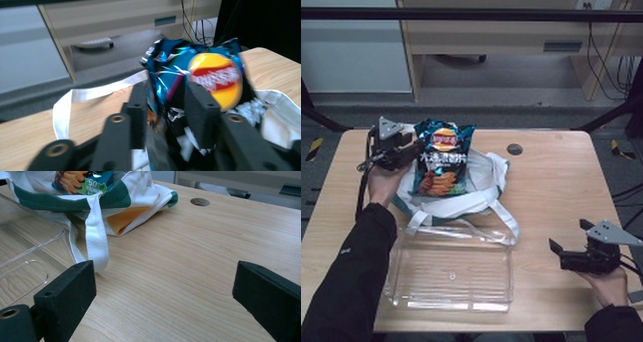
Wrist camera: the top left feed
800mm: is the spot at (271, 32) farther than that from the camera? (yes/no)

Yes.

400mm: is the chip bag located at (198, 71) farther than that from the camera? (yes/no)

No.

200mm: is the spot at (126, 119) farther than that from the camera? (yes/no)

No.

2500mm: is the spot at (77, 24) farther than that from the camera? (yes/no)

No.

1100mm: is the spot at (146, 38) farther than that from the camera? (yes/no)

Yes.

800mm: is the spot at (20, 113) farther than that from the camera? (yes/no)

Yes.

